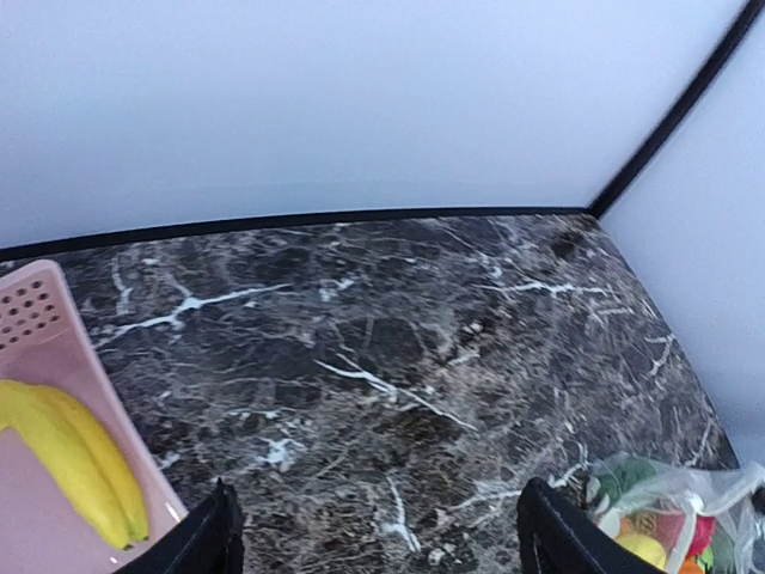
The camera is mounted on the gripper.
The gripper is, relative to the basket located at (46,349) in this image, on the right.
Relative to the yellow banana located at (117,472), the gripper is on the right.
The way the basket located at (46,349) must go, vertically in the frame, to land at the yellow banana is down.
